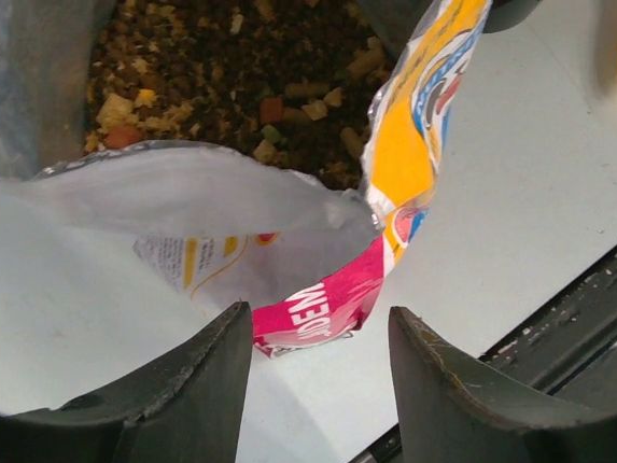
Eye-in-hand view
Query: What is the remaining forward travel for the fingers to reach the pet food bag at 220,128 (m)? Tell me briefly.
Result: 0.155 metres from the fingertips.
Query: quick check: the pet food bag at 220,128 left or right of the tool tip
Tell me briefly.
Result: The answer is left.
